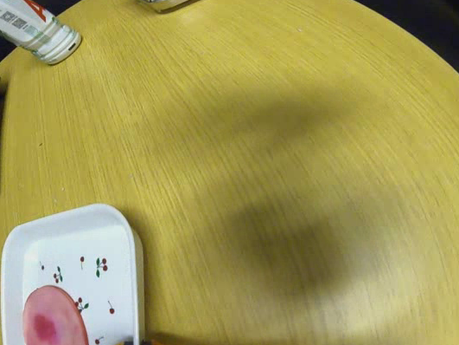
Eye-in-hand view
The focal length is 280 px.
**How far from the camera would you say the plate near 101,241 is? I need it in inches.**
6.5

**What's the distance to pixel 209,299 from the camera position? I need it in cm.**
14.3

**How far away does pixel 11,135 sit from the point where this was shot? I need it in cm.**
26.5

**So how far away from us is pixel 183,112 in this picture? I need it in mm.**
202

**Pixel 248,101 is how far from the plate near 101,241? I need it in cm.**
14.8

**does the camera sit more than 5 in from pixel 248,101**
Yes

